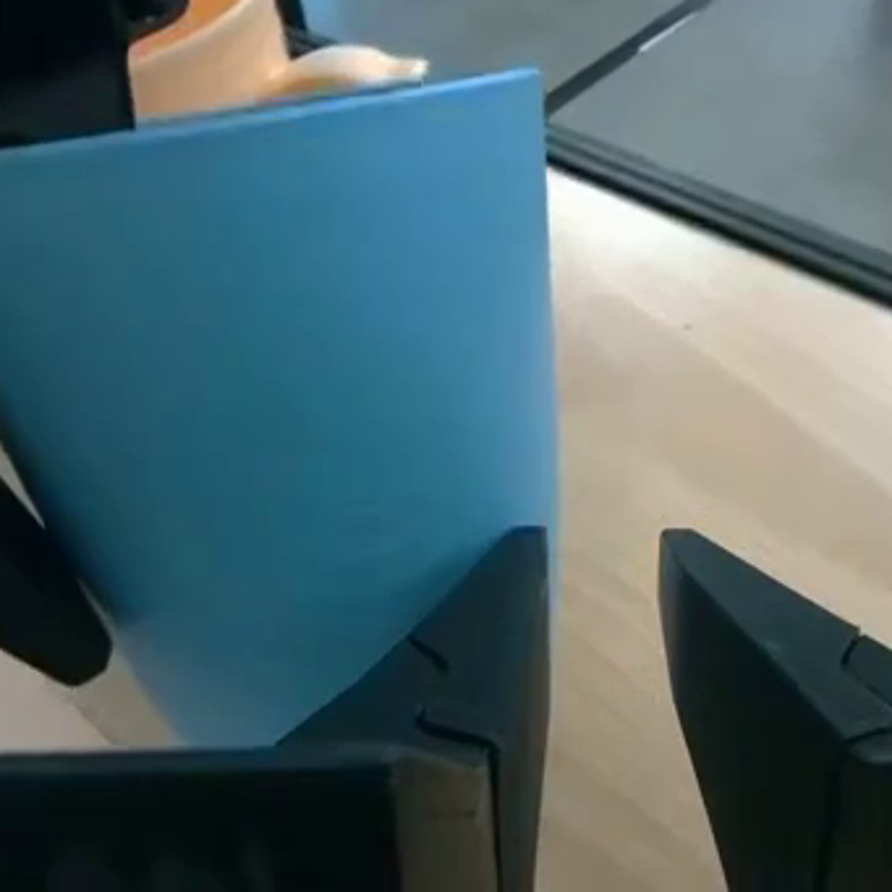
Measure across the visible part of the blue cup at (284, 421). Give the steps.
Physical size ≈ 6.0 cm
Opposite edges: (16, 464), (553, 378)
Size in pixels = √((553 − 16)² + (464 − 378)²) = 544 px
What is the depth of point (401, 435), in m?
0.091
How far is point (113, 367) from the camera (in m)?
0.079
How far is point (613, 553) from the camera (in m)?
0.182
